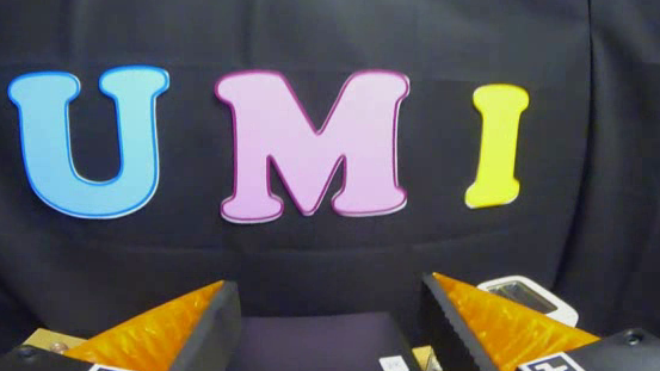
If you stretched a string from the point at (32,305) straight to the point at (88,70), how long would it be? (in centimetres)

About 60.8 centimeters.

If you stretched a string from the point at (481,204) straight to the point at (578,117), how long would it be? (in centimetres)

About 43.0 centimeters.

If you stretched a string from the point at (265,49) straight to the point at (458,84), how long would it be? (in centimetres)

About 42.4 centimeters.

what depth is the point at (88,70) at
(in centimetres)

About 60.1 centimeters.

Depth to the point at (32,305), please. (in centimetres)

About 64.9 centimeters.

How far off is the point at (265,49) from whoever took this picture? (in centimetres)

About 68.3 centimeters.

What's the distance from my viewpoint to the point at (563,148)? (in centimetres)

About 91.0 centimeters.

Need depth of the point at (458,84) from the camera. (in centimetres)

About 79.6 centimeters.

